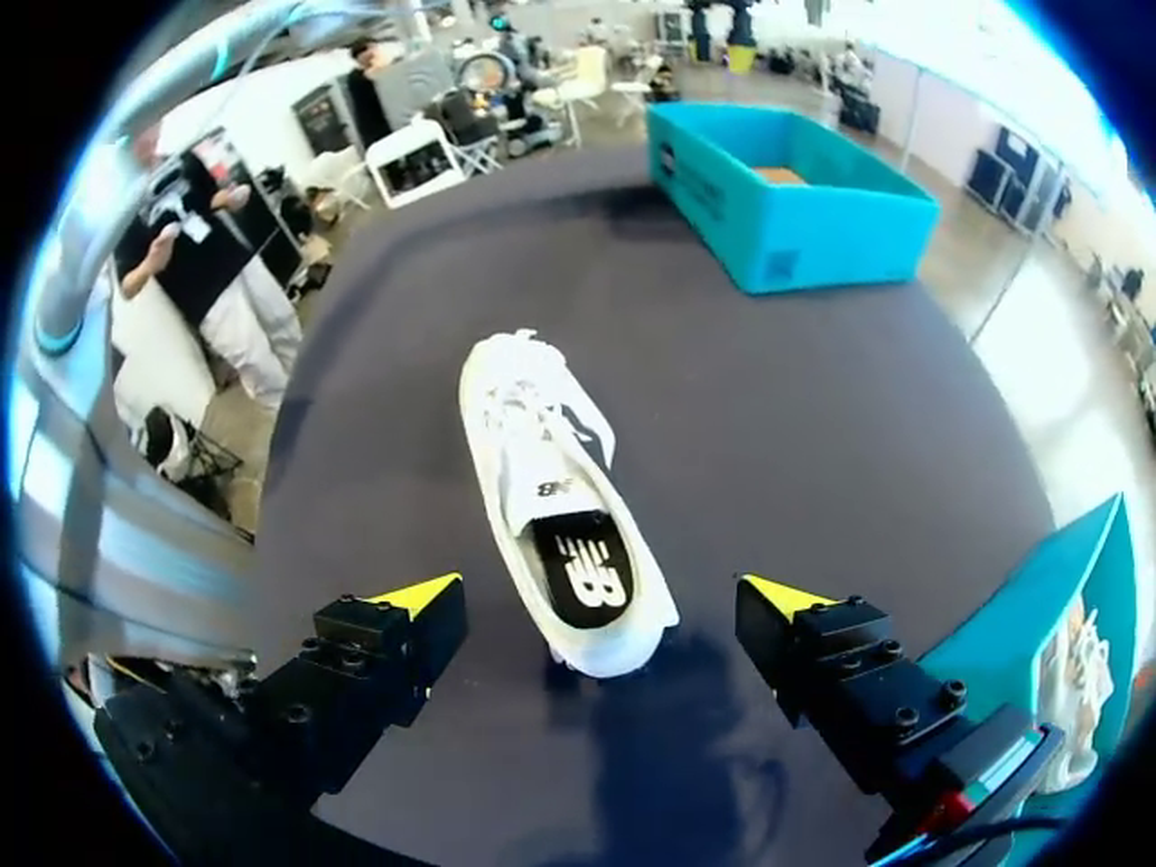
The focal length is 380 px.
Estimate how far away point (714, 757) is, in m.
0.195
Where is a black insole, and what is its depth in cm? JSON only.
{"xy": [582, 571], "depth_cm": 23.5}
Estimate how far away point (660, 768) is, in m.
0.197
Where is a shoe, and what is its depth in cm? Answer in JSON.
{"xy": [542, 436], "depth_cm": 22.7}
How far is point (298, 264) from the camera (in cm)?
206.5
